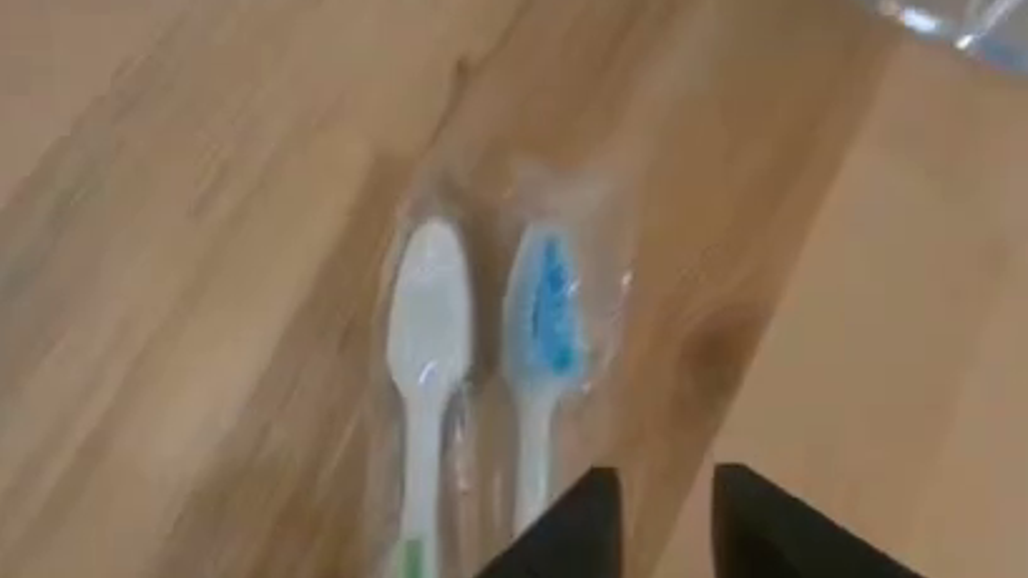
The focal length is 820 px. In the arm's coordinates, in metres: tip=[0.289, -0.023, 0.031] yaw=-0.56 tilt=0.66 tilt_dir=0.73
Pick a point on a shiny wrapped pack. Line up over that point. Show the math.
Shiny wrapped pack: pixel (481, 438)
Where the gripper would land: (605, 522)
Offset right in the image: about -0.023 m
Offset up in the image: about 0.015 m
Image right, in the arm's axes = (cos(yaw), sin(yaw)) = (cos(-0.56), sin(-0.56)) = (0.847, -0.531)
Image up, in the arm's axes = (-sin(yaw), cos(yaw)) = (0.531, 0.847)
Move = offset right * image right + offset up * image up = -0.023 * (0.847, -0.531) + 0.015 * (0.531, 0.847) = (-0.012, 0.025) m
Goal = tip + move = (0.289, -0.023) + (-0.012, 0.025) = (0.277, 0.002) m
Length of the move = sqrt((-0.012)^2 + 0.025^2) = 0.028 m
Lined up before moving (within 0.02 m)? 0.028 >= 0.02, so no
